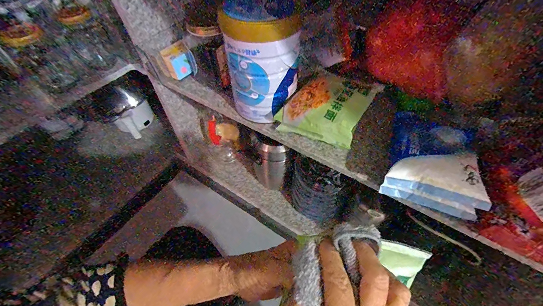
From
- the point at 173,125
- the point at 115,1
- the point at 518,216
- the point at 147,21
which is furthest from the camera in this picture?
the point at 173,125

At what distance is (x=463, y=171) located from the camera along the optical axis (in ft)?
1.054

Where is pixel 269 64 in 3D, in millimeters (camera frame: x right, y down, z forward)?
(-3, -138, 378)

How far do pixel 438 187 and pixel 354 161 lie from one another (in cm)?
12.3

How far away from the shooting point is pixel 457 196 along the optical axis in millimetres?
324

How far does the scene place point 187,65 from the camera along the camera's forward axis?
1.803 ft

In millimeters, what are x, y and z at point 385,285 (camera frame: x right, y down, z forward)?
(88, 101, 186)

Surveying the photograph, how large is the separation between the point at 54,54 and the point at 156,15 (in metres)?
0.294

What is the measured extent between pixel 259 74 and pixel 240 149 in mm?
462

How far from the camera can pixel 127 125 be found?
0.886 metres

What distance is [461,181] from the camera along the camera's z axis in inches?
12.51

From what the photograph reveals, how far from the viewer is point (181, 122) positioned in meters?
0.717

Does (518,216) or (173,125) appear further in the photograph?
(173,125)

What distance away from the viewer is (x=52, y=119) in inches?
30.50

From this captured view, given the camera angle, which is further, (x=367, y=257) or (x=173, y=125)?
(x=173, y=125)

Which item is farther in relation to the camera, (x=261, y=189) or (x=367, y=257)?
(x=261, y=189)

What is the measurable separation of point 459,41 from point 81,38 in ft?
2.664

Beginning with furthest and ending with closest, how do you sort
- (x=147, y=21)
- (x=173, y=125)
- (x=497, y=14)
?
1. (x=173, y=125)
2. (x=147, y=21)
3. (x=497, y=14)

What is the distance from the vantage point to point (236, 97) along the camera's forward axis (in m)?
0.459

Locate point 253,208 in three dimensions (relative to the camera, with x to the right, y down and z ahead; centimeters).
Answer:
(-5.5, 17.4, 75.9)

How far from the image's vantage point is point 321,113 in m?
0.396

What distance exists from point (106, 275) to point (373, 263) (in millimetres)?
296

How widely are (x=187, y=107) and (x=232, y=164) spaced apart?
0.794 feet
